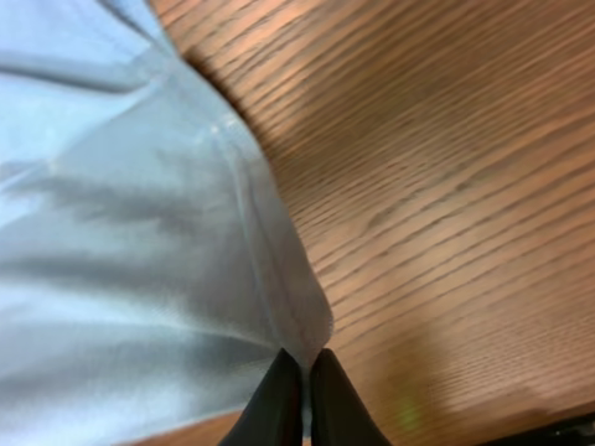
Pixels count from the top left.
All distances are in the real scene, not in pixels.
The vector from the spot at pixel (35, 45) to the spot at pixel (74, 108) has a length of 1.1 inches.
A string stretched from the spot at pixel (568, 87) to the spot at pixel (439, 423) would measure 8.8 inches.
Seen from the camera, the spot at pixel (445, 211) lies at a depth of 7.7 inches.
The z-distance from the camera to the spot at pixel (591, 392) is 9.8 inches.
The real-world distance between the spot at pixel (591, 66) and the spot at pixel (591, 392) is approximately 8.0 inches.
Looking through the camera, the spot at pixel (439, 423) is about 10.7 inches away.
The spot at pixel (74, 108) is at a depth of 6.9 inches.
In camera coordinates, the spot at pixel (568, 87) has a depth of 6.4 inches.
